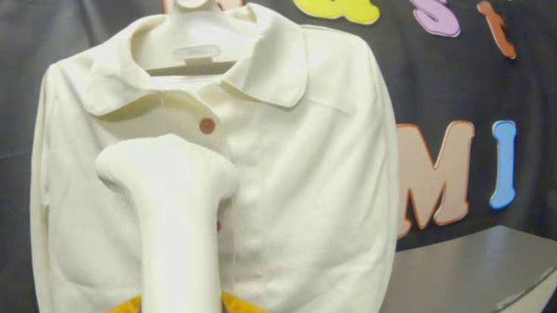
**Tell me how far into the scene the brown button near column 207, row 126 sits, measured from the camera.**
259 millimeters

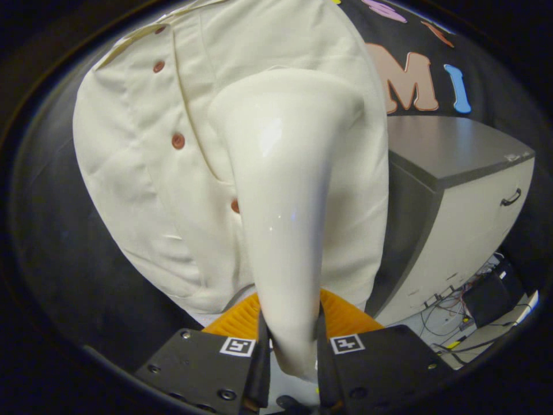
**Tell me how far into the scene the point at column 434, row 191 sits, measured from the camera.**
119 millimeters

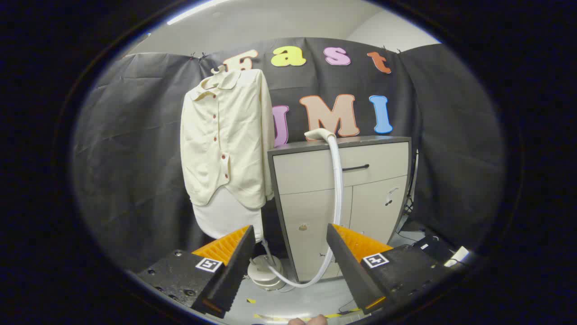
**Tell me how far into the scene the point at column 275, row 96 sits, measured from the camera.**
772 millimeters

